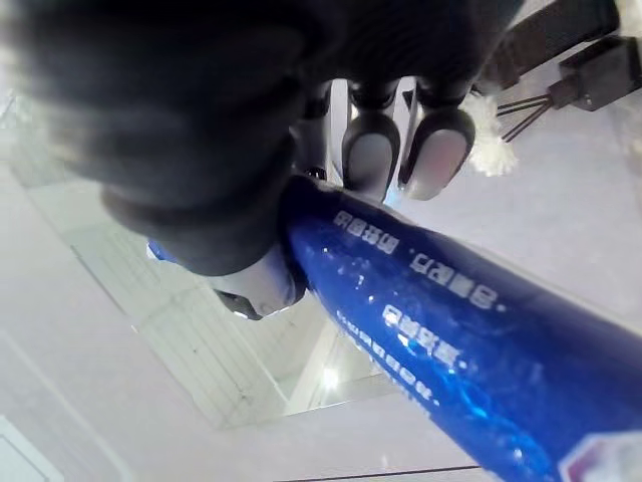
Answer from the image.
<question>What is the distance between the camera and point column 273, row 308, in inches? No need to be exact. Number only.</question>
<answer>4</answer>
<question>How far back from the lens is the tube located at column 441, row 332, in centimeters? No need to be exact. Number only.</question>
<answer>6</answer>
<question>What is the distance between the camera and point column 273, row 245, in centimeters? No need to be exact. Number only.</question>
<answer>8</answer>
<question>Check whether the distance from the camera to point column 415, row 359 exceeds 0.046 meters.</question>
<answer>Yes.</answer>
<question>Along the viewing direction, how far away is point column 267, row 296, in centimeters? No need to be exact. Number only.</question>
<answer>9</answer>
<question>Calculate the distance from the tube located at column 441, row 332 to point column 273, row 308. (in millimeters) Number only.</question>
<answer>47</answer>
